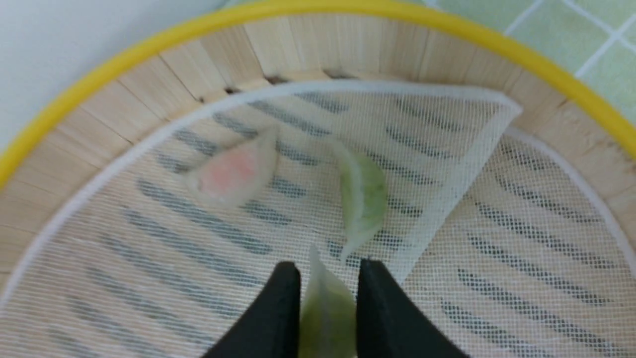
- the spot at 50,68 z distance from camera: 229 mm
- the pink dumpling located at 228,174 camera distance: 198 mm
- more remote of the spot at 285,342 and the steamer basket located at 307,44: The steamer basket located at 307,44
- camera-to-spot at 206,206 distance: 196 mm
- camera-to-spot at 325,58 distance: 200 mm
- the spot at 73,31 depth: 227 mm
